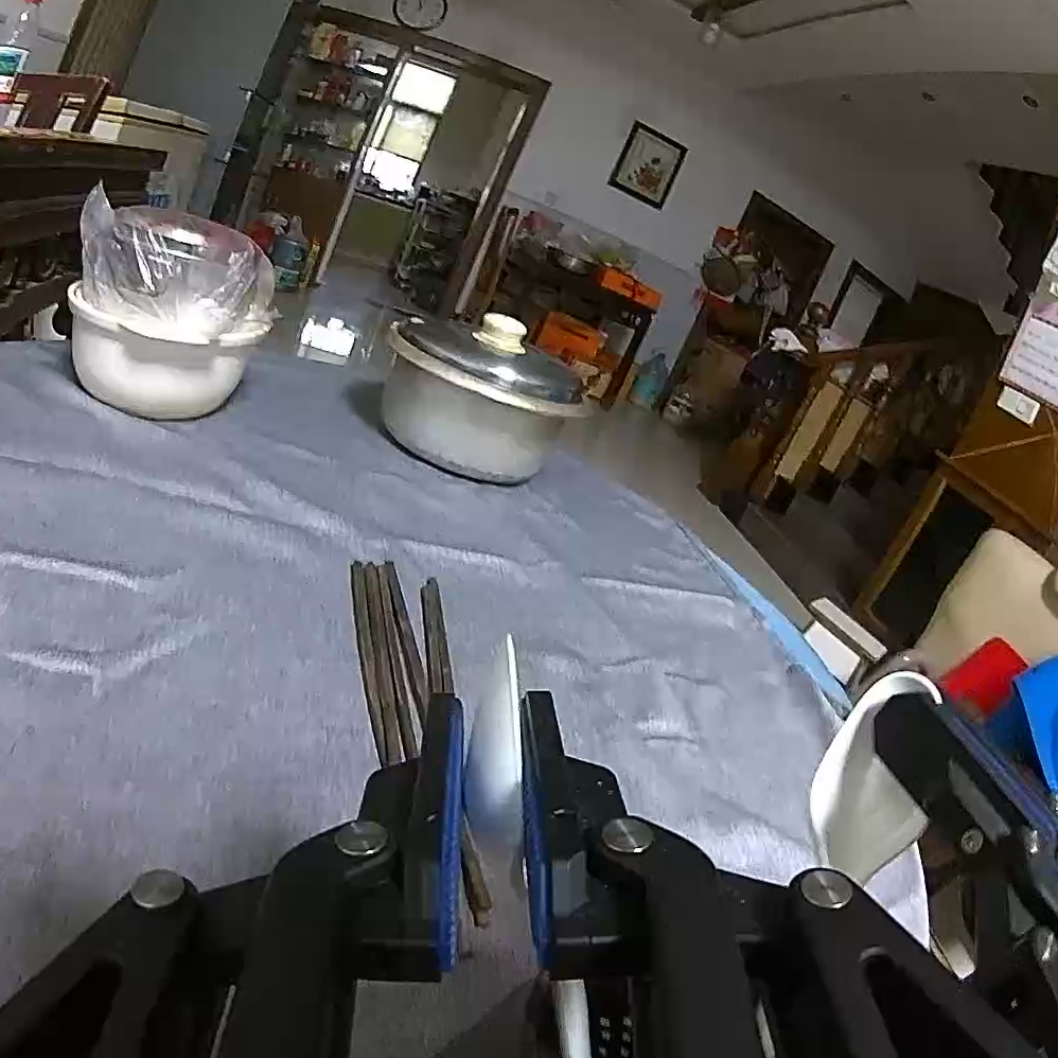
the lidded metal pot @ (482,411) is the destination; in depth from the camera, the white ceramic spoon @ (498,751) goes farther
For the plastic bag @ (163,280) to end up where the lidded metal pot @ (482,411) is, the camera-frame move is 9 inches right, 3 inches down and 6 inches forward.
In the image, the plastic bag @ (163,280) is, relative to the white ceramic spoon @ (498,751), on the left.
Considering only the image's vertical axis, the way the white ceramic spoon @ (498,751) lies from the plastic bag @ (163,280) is down.
